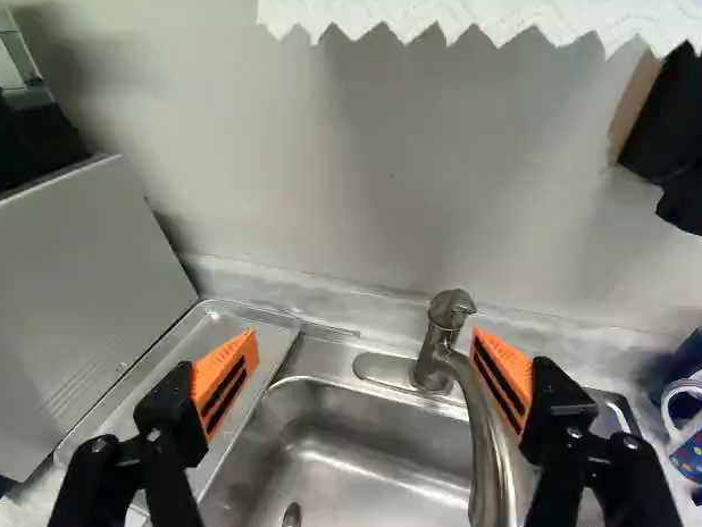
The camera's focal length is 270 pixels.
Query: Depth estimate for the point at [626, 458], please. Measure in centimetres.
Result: around 8.5 centimetres
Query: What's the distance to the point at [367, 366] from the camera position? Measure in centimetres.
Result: around 45.9 centimetres
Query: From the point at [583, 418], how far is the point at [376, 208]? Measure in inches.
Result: around 13.2 inches
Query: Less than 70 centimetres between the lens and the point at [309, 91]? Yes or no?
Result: yes
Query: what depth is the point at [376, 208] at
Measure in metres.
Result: around 0.401 metres
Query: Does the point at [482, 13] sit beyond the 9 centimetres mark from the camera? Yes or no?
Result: yes
